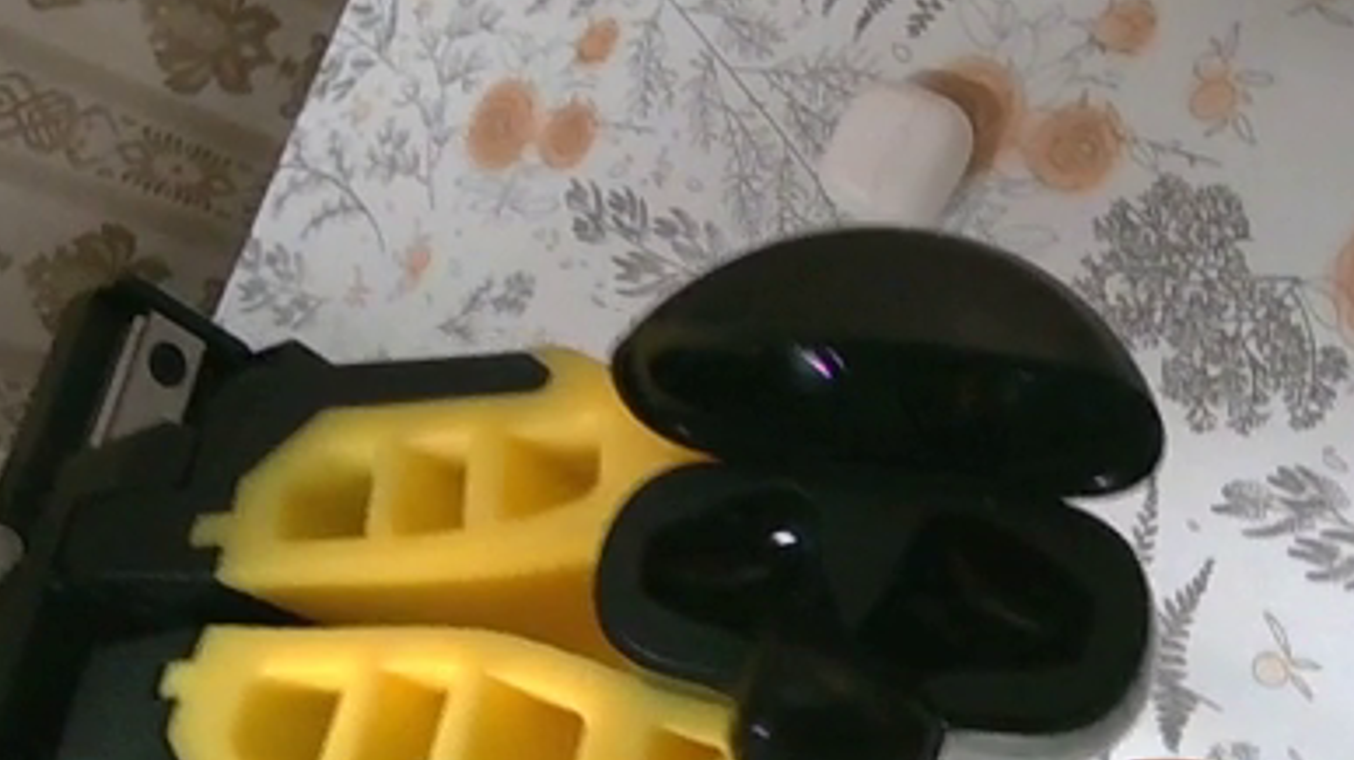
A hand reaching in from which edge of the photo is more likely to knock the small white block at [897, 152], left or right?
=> Right.
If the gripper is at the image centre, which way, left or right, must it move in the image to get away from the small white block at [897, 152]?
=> Left.
